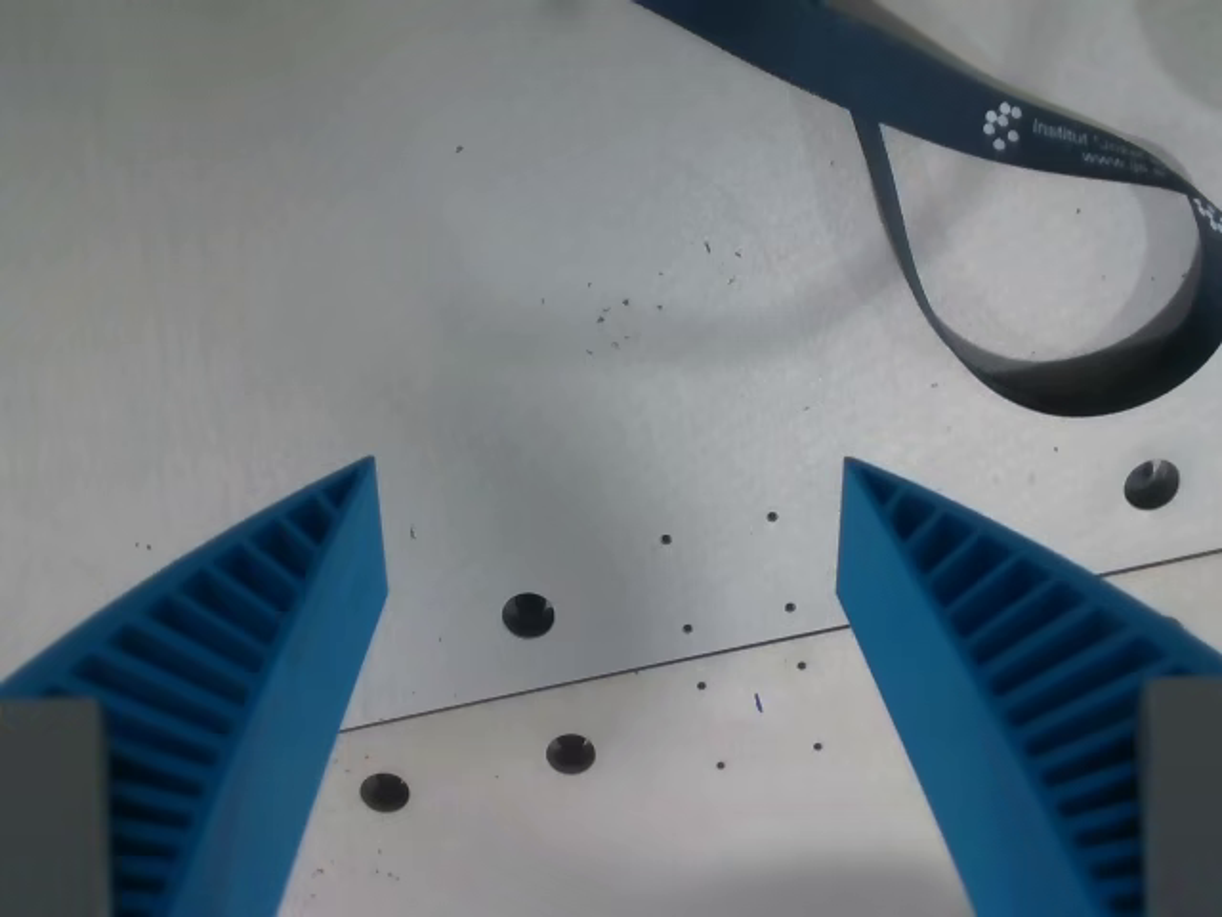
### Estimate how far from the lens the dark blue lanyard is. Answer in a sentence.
I'd say 0.317 metres.

